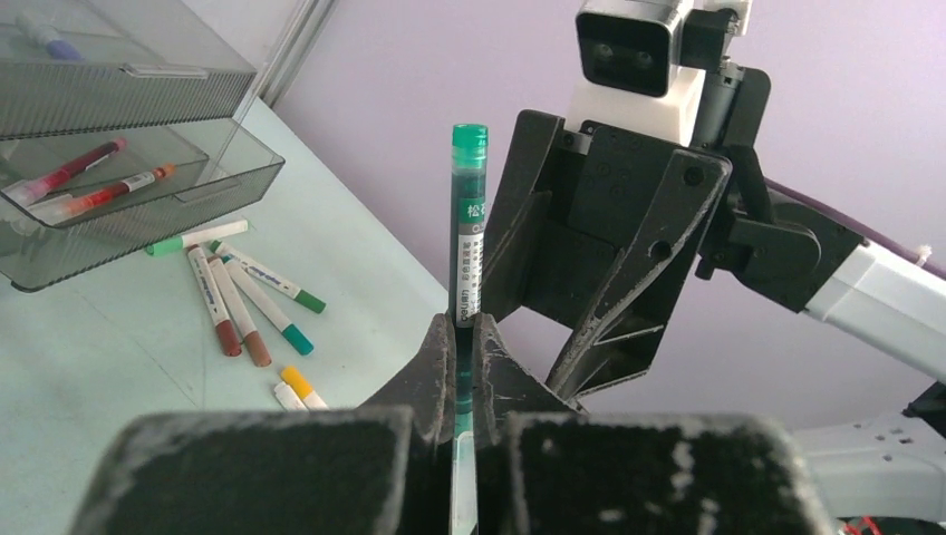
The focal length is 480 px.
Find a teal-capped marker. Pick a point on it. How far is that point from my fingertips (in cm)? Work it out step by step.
Where the fingertips would meet: pixel (470, 326), depth: about 14.9 cm
Teal-capped marker: pixel (254, 268), depth: about 46.8 cm
Forward = object depth - fingertip depth = 46.8 - 14.9 = 31.9 cm
Right of the fingertips: about -21.5 cm
Down from the fingertips: about -1.9 cm
Straight-line distance = sqrt(forward^2 + right^2 + down^2) = sqrt(31.9^2 + (-21.5)^2 + (-1.9)^2) = 38.5 cm
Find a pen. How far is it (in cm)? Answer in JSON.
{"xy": [34, 188], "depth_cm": 29.5}
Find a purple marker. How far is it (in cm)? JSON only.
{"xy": [37, 30], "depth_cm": 32.0}
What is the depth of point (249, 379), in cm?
38.1
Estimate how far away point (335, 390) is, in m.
0.432
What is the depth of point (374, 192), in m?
0.805
